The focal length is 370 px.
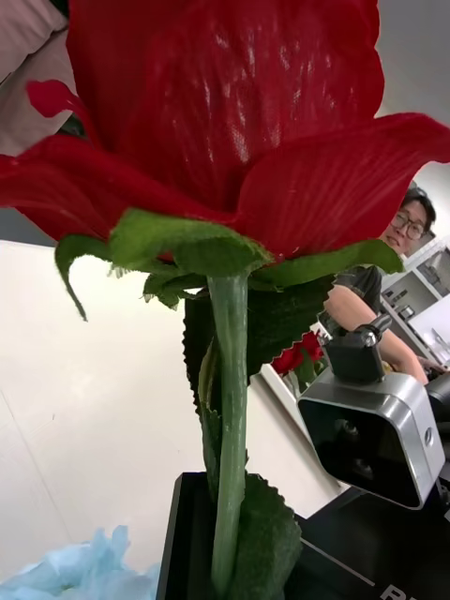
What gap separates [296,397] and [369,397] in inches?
24.78

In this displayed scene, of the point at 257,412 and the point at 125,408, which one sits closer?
the point at 125,408

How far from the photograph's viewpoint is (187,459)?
0.423m

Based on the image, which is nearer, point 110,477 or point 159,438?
point 110,477

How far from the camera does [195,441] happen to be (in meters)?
0.455

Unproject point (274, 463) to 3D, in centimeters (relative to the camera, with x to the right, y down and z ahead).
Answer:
(7.7, 24.8, 55.4)

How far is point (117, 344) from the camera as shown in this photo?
465 millimetres

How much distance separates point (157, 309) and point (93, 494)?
322mm

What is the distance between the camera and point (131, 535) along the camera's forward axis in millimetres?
314

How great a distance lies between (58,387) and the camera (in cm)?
35.7

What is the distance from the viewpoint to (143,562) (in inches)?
12.06

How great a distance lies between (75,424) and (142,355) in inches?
6.01

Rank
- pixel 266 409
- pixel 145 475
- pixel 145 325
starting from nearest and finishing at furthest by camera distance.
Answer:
pixel 145 475, pixel 145 325, pixel 266 409

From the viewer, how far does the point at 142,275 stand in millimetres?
635

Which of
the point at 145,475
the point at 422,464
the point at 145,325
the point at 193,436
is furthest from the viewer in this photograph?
the point at 145,325

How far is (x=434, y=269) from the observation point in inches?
174.71

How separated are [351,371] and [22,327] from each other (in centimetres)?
34.1

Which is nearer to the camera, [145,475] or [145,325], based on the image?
[145,475]

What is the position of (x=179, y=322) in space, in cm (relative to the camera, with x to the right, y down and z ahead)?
(-7.3, 3.8, 62.2)

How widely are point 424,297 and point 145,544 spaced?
4708mm

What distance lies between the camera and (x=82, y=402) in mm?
367

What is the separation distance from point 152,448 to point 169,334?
207mm

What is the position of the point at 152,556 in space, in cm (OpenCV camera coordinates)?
(-6.1, 22.2, 31.5)
